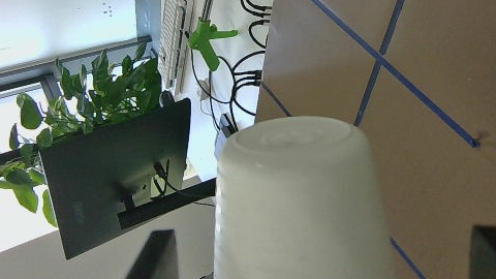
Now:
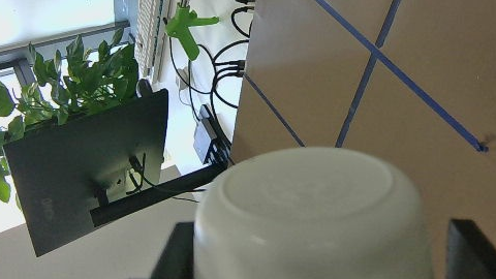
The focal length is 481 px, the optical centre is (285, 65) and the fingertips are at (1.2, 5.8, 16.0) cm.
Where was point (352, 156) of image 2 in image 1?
[328, 121]
